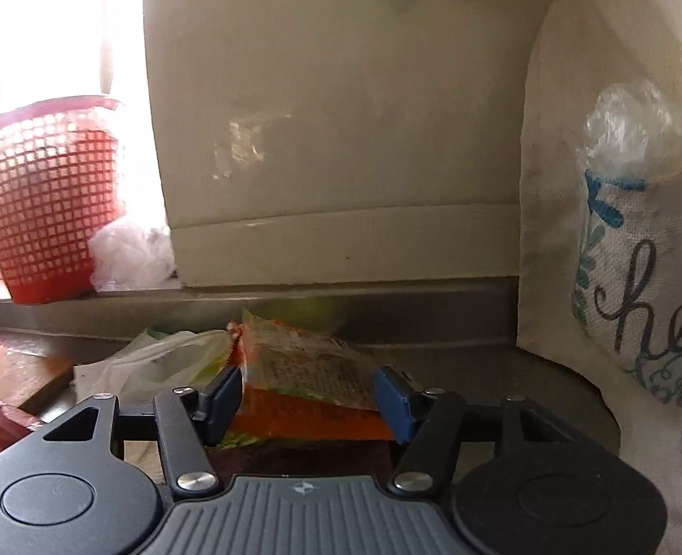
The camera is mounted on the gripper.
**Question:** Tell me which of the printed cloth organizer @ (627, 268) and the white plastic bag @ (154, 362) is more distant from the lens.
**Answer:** the white plastic bag

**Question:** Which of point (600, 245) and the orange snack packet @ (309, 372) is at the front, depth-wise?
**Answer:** point (600, 245)

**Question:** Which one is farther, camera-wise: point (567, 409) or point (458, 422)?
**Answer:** point (567, 409)

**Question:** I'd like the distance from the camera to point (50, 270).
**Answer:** 0.291 m

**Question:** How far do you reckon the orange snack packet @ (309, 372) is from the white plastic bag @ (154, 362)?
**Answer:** 0.091 m

